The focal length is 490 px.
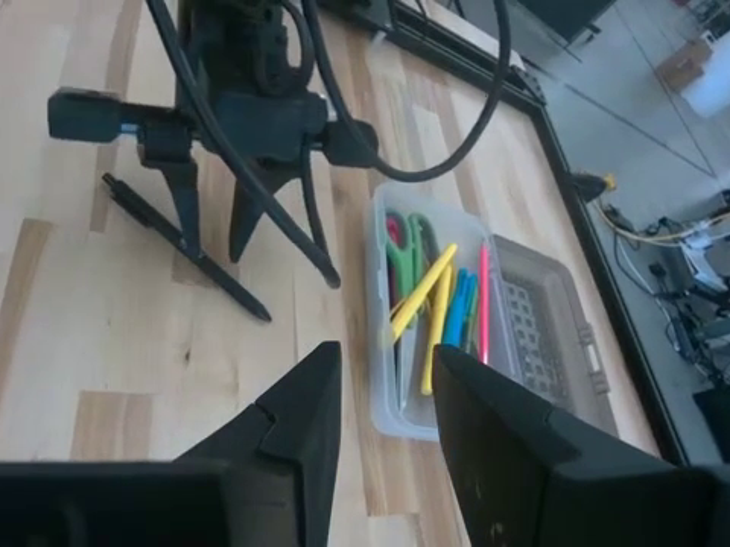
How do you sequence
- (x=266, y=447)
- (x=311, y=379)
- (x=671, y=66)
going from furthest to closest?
(x=671, y=66), (x=311, y=379), (x=266, y=447)

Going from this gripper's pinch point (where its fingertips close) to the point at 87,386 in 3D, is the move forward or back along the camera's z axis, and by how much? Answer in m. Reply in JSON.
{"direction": "forward", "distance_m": 0.149}

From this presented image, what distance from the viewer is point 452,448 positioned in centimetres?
9.2

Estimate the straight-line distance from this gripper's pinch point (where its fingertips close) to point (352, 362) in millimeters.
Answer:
264

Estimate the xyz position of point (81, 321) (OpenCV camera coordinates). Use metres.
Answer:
(-0.161, 0.027, 0.272)

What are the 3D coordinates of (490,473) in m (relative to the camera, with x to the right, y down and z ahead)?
(0.019, 0.031, 0.076)

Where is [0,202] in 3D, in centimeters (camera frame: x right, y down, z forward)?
(-21.1, -4.1, 27.5)

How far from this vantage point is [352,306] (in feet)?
1.294

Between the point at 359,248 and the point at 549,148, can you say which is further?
the point at 549,148

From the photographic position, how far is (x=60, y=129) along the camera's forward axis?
23.6 centimetres

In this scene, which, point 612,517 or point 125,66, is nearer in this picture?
point 612,517

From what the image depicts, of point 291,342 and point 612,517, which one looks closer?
point 612,517

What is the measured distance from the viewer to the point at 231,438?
64mm

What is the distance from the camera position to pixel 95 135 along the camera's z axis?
0.246 meters

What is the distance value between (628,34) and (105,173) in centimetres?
632.0

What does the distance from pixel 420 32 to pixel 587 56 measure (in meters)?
4.275

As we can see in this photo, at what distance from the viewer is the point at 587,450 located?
6.2 cm

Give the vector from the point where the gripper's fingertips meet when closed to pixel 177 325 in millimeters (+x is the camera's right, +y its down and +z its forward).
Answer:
(-123, 13, 194)

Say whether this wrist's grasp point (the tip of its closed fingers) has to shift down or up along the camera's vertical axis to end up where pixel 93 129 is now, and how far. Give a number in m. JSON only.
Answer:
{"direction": "up", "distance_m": 0.092}

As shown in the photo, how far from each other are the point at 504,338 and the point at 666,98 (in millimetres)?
5611

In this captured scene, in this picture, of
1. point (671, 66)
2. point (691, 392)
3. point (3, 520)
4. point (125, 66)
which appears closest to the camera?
point (3, 520)

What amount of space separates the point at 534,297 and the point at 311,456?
0.516 meters

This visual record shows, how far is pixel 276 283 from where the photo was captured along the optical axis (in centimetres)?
36.2

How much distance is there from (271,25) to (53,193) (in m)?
0.168

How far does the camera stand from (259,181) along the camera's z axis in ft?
0.925

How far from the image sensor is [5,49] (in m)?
0.322

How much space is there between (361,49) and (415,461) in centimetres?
46.6
